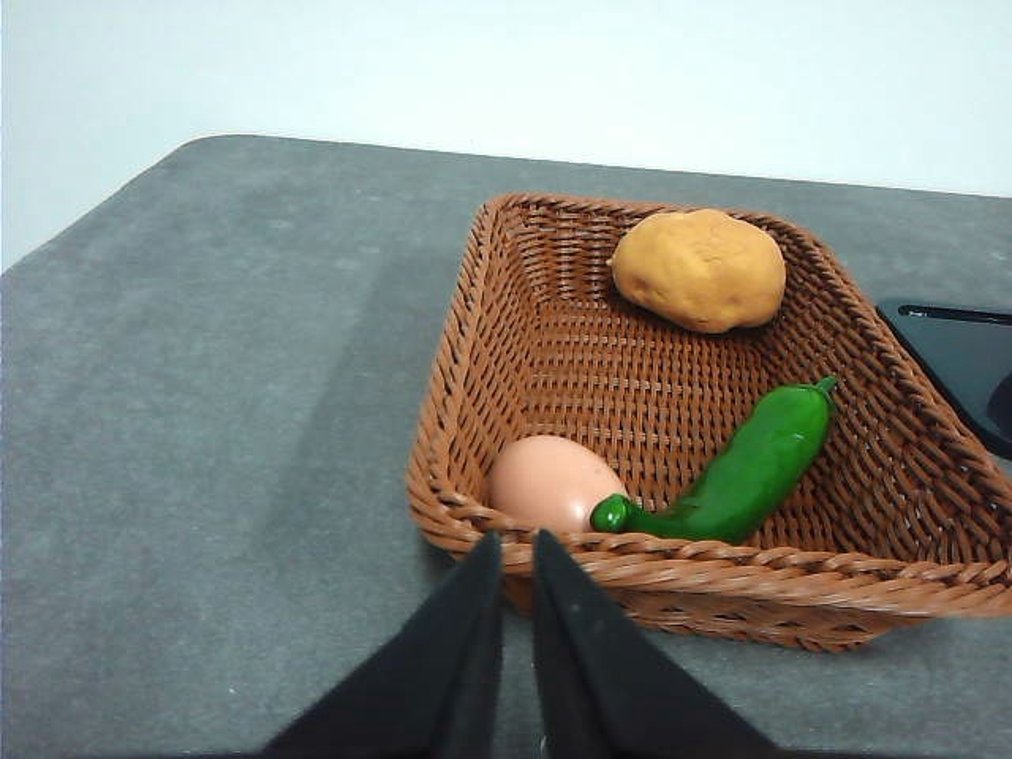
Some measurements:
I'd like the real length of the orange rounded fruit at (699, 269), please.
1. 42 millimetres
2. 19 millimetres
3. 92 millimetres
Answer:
3.
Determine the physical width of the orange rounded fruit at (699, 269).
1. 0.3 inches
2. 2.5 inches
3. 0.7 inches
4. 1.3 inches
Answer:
2.
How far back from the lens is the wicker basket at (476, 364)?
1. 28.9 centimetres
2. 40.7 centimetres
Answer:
1.
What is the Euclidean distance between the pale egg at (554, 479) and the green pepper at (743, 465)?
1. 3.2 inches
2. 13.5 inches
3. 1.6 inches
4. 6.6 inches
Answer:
1.
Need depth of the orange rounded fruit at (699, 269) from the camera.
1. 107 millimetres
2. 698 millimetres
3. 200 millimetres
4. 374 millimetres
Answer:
4.
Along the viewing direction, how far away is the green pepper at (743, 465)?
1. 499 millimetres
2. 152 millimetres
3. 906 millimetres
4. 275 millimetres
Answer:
4.
